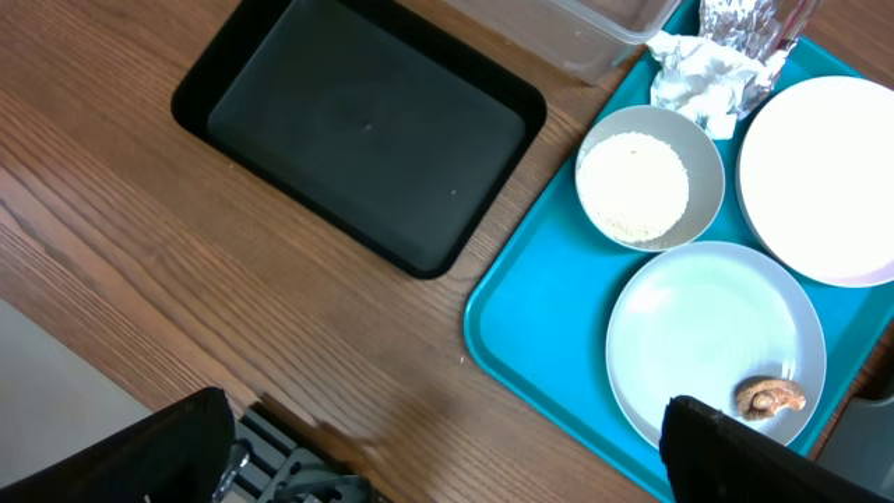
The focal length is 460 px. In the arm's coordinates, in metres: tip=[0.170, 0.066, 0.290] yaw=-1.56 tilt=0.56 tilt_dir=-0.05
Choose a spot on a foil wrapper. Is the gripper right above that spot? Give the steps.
Foil wrapper: at (721, 64)
Going straight down, the gripper lands at: (432, 327)
Error right in the image ≈ 0.237 m
Error up in the image ≈ 0.220 m
Image right, in the arm's axes = (cos(yaw), sin(yaw)) = (cos(-1.56), sin(-1.56)) = (0.011, -1.000)
Image up, in the arm's axes = (-sin(yaw), cos(yaw)) = (1.000, 0.011)
Move = error right × image right + error up × image up = 0.237 × (0.011, -1.000) + 0.220 × (1.000, 0.011) = (0.223, -0.235) m
Target = tip + move = (0.170, 0.066) + (0.223, -0.235) = (0.393, -0.169) m
Distance to move = √(0.223² + (-0.235)²) = 0.324 m
Lined up (within 0.02 m)? 0.324 ≥ 0.02, so no
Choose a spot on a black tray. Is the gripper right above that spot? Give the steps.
Black tray: at (368, 113)
Going straight down, the gripper lands at: (432, 327)
Error right in the image ≈ -0.060 m
Error up in the image ≈ 0.190 m
Image right, in the arm's axes = (cos(yaw), sin(yaw)) = (cos(-1.56), sin(-1.56)) = (0.011, -1.000)
Image up, in the arm's axes = (-sin(yaw), cos(yaw)) = (1.000, 0.011)
Move = error right × image right + error up × image up = -0.060 × (0.011, -1.000) + 0.190 × (1.000, 0.011) = (0.189, 0.062) m
Target = tip + move = (0.170, 0.066) + (0.189, 0.062) = (0.359, 0.128) m
Distance to move = √(0.189² + 0.062²) = 0.199 m
Lined up (within 0.02 m)? 0.199 ≥ 0.02, so no
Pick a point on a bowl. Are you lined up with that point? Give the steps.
Bowl: at (653, 120)
Going straight down, the gripper lands at: (432, 327)
Error right in the image ≈ 0.183 m
Error up in the image ≈ 0.175 m
Image right, in the arm's axes = (cos(yaw), sin(yaw)) = (cos(-1.56), sin(-1.56)) = (0.011, -1.000)
Image up, in the arm's axes = (-sin(yaw), cos(yaw)) = (1.000, 0.011)
Move = error right × image right + error up × image up = 0.183 × (0.011, -1.000) + 0.175 × (1.000, 0.011) = (0.177, -0.181) m
Target = tip + move = (0.170, 0.066) + (0.177, -0.181) = (0.347, -0.115) m
Distance to move = √(0.177² + (-0.181)²) = 0.253 m
Lined up (within 0.02 m)? 0.253 ≥ 0.02, so no
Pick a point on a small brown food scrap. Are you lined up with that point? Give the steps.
Small brown food scrap: at (764, 396)
Going straight down, the gripper lands at: (432, 327)
Error right in the image ≈ 0.276 m
Error up in the image ≈ -0.053 m
Image right, in the arm's axes = (cos(yaw), sin(yaw)) = (cos(-1.56), sin(-1.56)) = (0.011, -1.000)
Image up, in the arm's axes = (-sin(yaw), cos(yaw)) = (1.000, 0.011)
Move = error right × image right + error up × image up = 0.276 × (0.011, -1.000) + (-0.053) × (1.000, 0.011) = (-0.050, -0.277) m
Target = tip + move = (0.170, 0.066) + (-0.050, -0.277) = (0.120, -0.211) m
Distance to move = √((-0.050)² + (-0.277)²) = 0.281 m
Lined up (within 0.02 m)? 0.281 ≥ 0.02, so no
